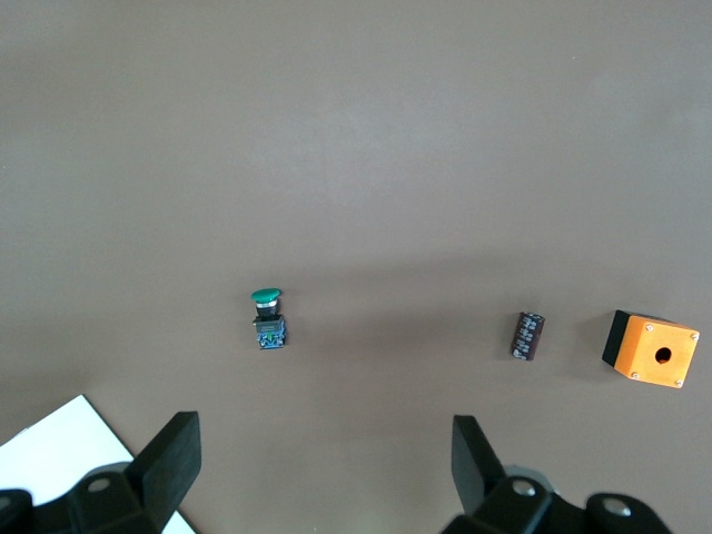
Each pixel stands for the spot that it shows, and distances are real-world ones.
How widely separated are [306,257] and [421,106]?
0.248 meters

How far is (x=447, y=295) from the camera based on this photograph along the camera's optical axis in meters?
0.593

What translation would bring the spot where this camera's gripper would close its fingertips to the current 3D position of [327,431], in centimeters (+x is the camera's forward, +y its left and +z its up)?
(46.5, 3.5, -17.8)

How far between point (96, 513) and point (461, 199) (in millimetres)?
534

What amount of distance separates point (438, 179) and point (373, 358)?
26.3 centimetres

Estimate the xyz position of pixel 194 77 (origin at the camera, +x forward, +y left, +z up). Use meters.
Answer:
(0.552, 0.212, 0.247)

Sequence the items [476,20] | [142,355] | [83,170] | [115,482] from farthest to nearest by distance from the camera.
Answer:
1. [142,355]
2. [83,170]
3. [476,20]
4. [115,482]

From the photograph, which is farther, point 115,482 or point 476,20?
point 476,20

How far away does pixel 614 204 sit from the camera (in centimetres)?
56.8

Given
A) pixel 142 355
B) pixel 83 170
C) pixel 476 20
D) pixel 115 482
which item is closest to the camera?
pixel 115 482

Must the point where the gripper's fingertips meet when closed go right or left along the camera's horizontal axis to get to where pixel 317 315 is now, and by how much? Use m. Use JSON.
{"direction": "left", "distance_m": 0.047}

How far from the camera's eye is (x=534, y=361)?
606mm

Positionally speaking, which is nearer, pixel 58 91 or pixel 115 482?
pixel 115 482

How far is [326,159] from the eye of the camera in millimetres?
566

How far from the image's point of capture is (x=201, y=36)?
0.543 metres

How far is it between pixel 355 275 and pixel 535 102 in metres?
0.323

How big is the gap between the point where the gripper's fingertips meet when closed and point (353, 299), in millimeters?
433

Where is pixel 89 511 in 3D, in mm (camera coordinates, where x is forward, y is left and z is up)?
(98, 62, -56)

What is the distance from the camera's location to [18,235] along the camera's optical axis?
0.591 m

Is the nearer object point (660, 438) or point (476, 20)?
point (476, 20)

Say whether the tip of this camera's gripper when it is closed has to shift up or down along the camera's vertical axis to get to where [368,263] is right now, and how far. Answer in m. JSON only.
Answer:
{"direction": "up", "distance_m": 0.067}

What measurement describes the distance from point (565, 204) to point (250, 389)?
19.95 inches

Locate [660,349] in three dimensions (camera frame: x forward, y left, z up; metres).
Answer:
(0.551, -0.389, -0.105)

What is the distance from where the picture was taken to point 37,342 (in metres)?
0.617

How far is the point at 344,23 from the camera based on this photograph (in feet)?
1.763

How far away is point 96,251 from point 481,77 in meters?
0.567

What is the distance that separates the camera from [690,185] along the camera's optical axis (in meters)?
0.562
